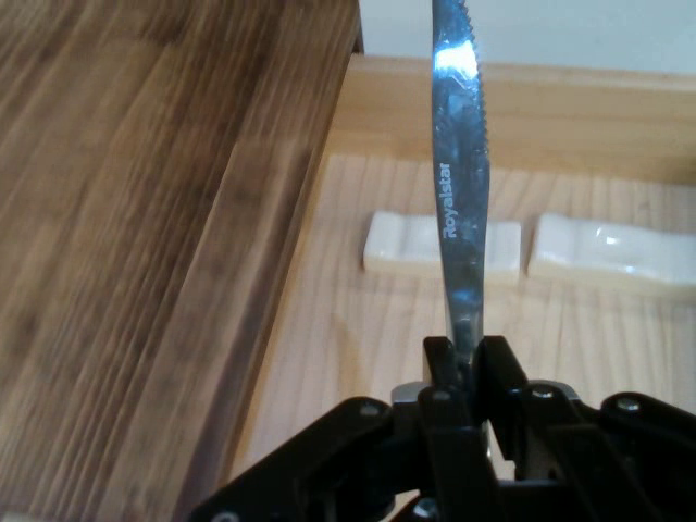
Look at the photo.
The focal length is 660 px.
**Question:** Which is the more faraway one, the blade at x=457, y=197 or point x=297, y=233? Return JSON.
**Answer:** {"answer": "point x=297, y=233"}

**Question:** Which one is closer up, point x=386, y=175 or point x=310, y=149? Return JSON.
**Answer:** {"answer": "point x=310, y=149"}

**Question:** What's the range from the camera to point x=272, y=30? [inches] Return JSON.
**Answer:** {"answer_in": 17.5}

